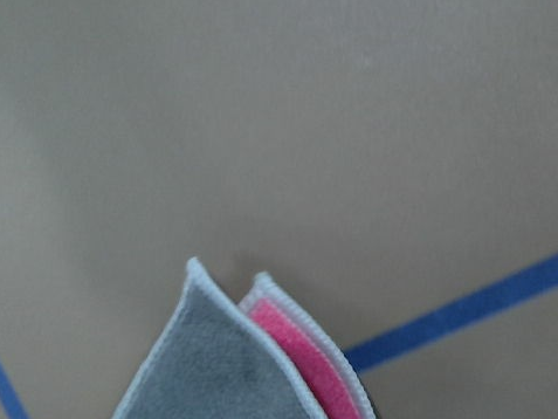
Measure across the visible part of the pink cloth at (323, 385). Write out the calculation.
Physical size ≈ 1.1 cm
Endpoints: (313, 393), (339, 375)
Size in the image = sqrt((339 - 313)^2 + (393 - 375)^2) = 32 px
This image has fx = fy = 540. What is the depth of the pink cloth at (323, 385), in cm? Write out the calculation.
Depth = focal length * physical size / size in the image = 540 * 1.1 / 32 = 18.6 cm
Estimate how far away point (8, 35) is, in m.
0.22
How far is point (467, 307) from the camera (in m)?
0.19
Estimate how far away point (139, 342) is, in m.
0.22
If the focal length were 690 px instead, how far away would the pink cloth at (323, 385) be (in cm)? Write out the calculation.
Depth = focal length * physical size / size in the image = 690 * 1.1 / 32 = 23.7 cm
